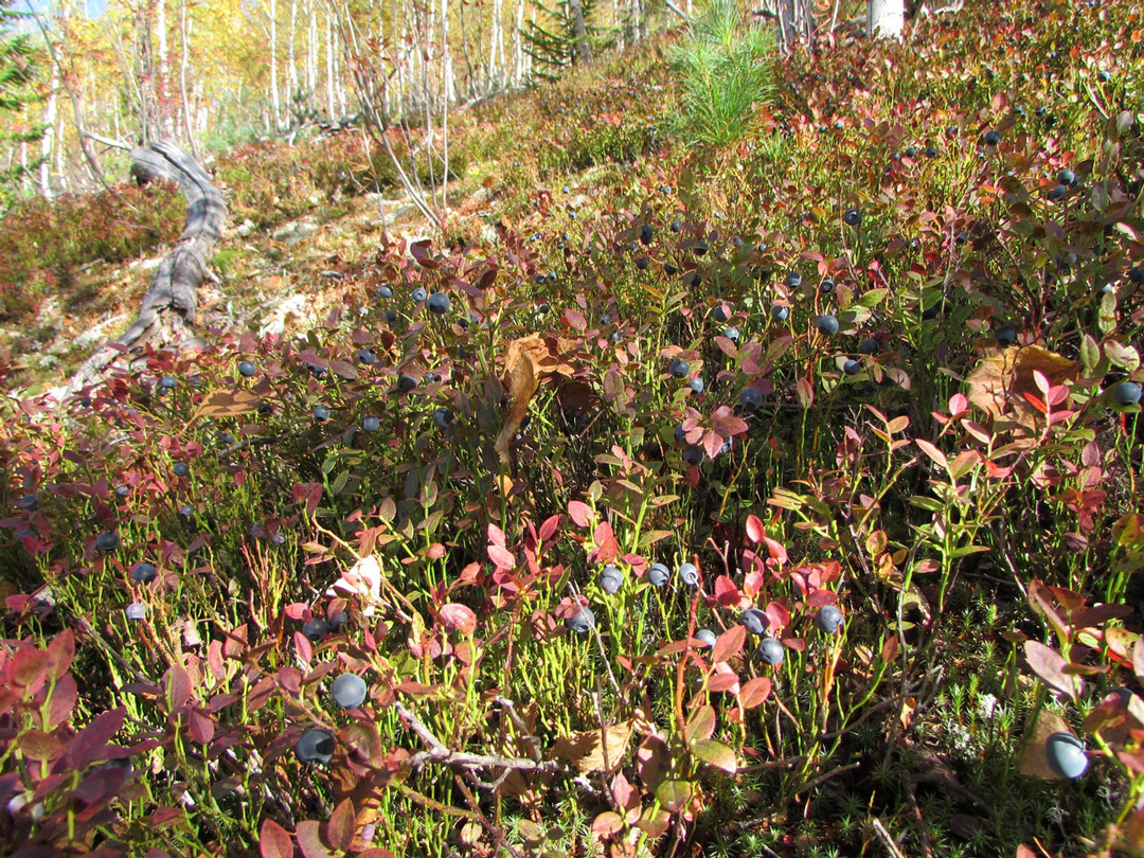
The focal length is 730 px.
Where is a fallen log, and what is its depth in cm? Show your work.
Position in the image: (175, 266)
Edge pixels: (74, 394), (198, 162)
Span in the image = sqrt((198 - 74)^2 + (394 - 162)^2) = 263 px
True span ≈ 70.7 cm
Distance from the camera = focal length * true span / span in the image = 730 * 70.7 / 263 = 196.2 cm
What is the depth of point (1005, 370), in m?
0.573
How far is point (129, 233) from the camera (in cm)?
253.2
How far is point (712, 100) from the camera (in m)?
1.640
